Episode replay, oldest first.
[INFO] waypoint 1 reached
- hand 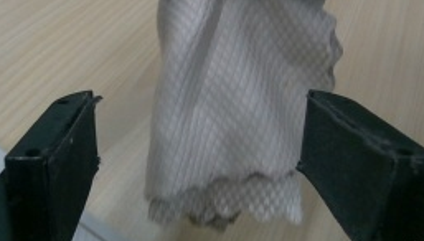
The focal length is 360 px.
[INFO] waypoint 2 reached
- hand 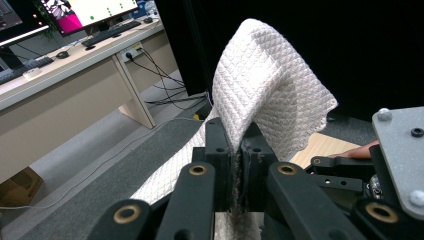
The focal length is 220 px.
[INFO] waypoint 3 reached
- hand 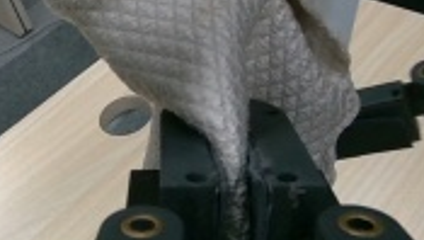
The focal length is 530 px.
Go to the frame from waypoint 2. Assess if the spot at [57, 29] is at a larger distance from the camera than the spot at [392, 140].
yes
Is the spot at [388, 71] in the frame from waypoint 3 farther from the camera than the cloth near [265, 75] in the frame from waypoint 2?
yes
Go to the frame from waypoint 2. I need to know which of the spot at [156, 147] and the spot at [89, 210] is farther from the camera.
the spot at [156, 147]
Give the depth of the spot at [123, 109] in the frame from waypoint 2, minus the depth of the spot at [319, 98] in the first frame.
1959 millimeters
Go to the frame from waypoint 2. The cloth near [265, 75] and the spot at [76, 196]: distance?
1717 millimeters
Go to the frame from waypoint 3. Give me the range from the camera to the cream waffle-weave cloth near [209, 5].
84 millimeters
